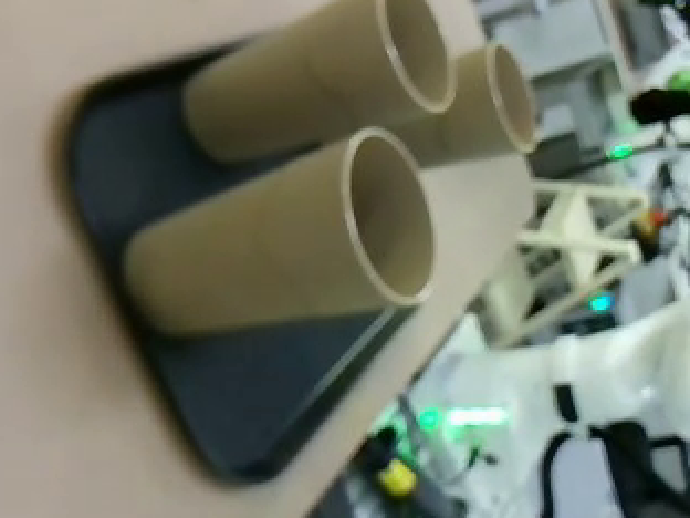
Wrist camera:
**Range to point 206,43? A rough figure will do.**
I'd estimate 55 cm.

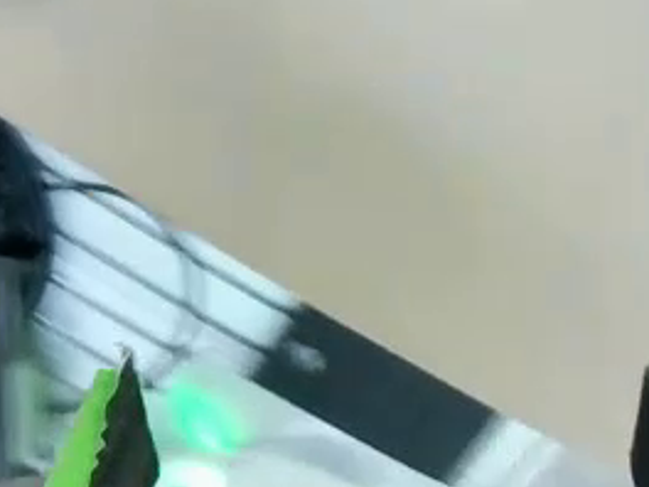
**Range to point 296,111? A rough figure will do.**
I'd estimate 35 cm.

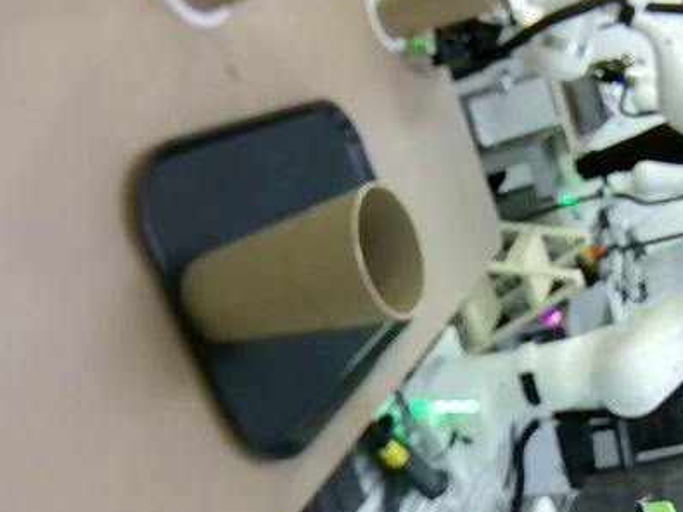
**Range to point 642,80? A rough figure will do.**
I'd estimate 211 cm.

